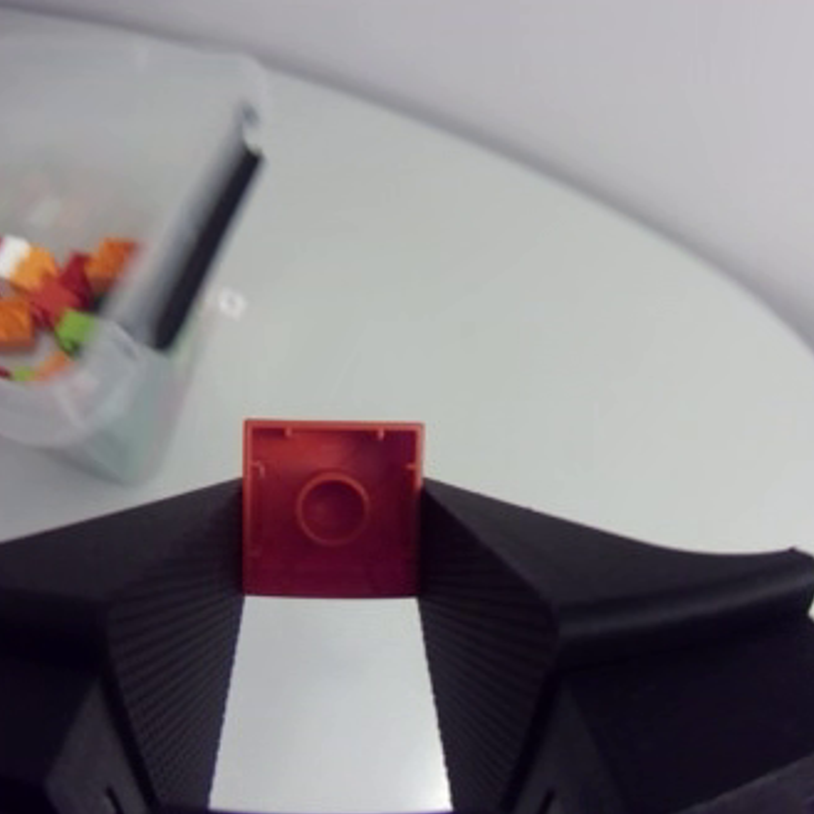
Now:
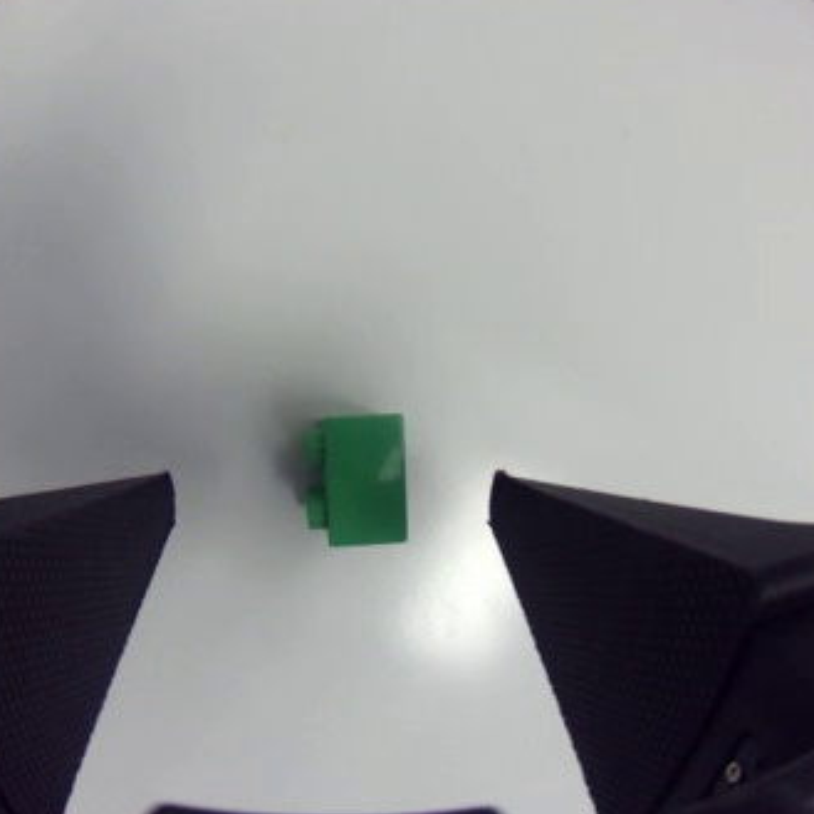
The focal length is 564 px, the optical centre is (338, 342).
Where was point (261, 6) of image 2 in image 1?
[407, 396]
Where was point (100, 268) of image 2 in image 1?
hidden
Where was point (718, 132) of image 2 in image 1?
[667, 437]
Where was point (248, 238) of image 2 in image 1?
hidden
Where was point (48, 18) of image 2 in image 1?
[266, 387]
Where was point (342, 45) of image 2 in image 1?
[457, 425]
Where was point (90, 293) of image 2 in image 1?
hidden
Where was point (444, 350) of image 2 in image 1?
hidden
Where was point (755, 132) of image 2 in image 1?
[692, 428]
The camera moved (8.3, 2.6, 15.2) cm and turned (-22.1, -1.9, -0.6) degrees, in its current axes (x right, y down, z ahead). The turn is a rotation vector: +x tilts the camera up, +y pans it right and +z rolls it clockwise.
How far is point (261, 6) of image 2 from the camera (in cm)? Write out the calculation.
Same point in image 1: (407, 396)
Lens distortion: too large to triangulate
Estimated depth ≈ 18.1 cm
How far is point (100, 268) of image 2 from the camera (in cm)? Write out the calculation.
Same point in image 1: hidden, so can't triangulate
Estimated depth ≈ 16.3 cm
